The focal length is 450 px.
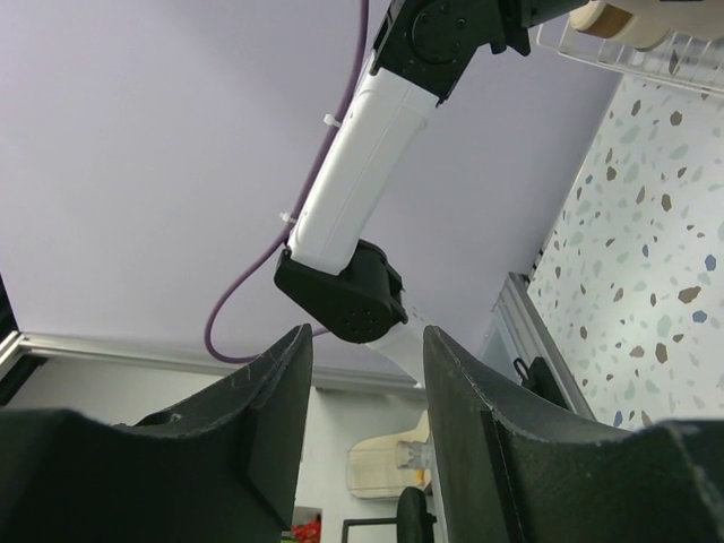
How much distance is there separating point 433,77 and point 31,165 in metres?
0.69

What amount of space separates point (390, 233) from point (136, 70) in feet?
1.47

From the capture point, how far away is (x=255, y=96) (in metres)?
0.63

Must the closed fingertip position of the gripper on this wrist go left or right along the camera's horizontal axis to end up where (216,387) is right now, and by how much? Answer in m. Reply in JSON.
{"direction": "left", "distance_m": 0.030}

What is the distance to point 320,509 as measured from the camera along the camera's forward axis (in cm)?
245.4

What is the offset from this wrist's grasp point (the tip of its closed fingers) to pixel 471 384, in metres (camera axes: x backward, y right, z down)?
(0.058, 0.022, 0.004)

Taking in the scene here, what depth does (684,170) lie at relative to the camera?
1.490 feet

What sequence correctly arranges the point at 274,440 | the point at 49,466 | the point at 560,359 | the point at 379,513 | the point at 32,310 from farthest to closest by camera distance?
the point at 379,513
the point at 32,310
the point at 560,359
the point at 274,440
the point at 49,466

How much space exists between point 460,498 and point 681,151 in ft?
1.70

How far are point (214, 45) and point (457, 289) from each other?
55.9cm

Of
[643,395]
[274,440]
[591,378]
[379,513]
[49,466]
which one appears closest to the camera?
[49,466]

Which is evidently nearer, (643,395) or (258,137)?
(643,395)

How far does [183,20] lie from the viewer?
22.80 inches

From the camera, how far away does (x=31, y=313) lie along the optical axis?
0.84m

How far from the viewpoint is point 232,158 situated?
0.68 metres

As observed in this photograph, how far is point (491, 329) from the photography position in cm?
88.5

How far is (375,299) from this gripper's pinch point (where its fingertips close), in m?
0.26

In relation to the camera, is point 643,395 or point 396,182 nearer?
point 643,395

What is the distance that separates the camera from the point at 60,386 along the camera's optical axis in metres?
2.77

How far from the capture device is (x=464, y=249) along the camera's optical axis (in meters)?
0.79

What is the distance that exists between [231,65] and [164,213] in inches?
10.58

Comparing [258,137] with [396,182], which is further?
[396,182]

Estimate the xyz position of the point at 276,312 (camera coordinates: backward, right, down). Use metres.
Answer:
(-0.857, -0.181, 0.066)

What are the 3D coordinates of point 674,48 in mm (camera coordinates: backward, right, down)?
(-488, 338, -256)

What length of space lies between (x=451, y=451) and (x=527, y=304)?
69.8cm

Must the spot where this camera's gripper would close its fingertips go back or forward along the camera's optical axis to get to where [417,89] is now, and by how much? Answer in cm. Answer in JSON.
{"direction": "forward", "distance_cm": 15.5}

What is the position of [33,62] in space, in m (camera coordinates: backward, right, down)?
(-0.605, -0.464, -0.297)
